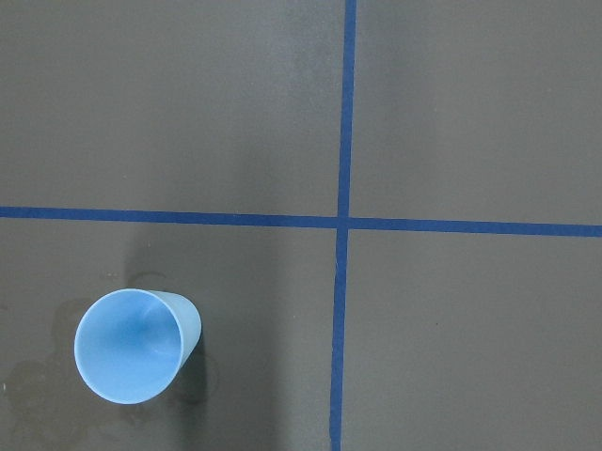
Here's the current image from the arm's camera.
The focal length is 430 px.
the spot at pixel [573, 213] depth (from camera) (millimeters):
371
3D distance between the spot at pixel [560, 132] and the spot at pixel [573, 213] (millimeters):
72
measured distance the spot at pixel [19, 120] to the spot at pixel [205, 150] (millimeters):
176
